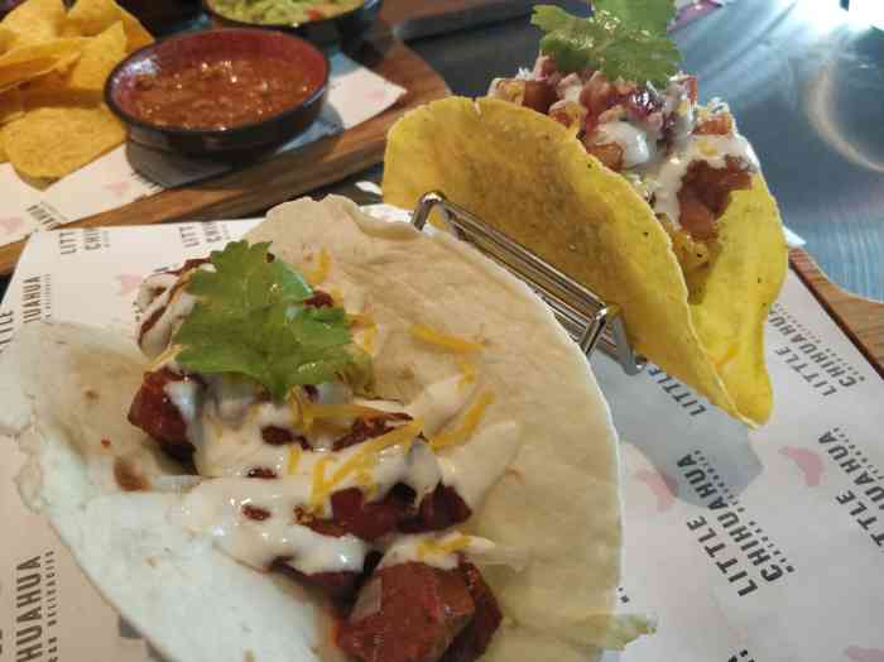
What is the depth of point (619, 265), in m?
0.18
